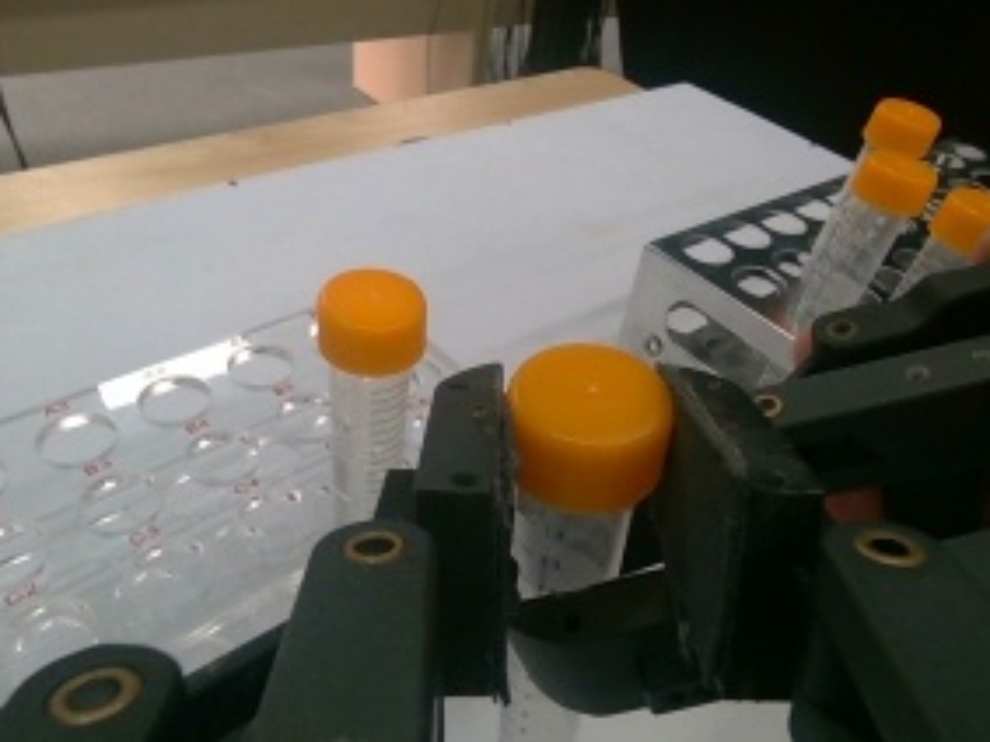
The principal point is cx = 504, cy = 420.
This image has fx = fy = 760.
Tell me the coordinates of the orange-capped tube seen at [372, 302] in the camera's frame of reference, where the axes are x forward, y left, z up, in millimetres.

(144, 25, 22)

